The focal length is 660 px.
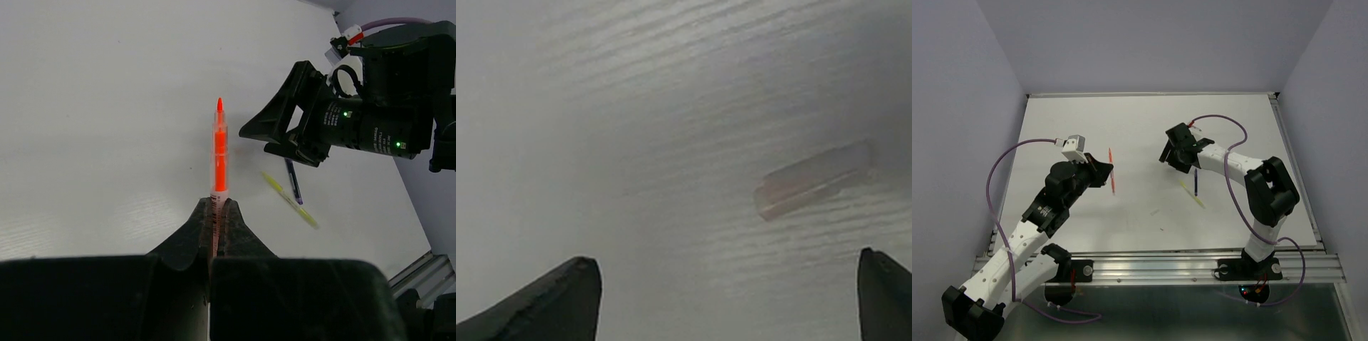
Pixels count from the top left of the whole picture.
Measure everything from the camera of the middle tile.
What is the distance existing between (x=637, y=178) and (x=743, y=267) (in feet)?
0.141

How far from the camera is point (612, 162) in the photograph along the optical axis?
0.208m

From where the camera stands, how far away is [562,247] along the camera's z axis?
0.228 m

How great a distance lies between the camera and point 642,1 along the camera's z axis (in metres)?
0.186

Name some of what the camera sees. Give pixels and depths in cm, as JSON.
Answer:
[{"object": "small pink-tinted cap", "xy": [814, 178], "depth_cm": 18.1}]

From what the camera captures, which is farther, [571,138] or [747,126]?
[571,138]

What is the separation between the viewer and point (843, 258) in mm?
185

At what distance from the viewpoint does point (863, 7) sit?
16.1 cm

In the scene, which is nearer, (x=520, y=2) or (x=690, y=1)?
(x=690, y=1)

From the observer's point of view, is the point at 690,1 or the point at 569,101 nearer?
the point at 690,1

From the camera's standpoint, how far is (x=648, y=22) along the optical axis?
0.614 ft

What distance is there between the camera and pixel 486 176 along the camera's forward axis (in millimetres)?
232

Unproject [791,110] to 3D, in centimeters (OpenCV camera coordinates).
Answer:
(3.0, -1.6, 17.8)

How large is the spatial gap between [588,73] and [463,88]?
49 mm

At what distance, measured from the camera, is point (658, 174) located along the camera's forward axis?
20.2 centimetres

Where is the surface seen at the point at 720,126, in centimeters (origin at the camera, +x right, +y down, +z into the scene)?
(1.1, -1.3, 18.8)

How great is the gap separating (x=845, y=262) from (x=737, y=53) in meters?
0.067

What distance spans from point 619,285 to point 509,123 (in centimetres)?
6.4
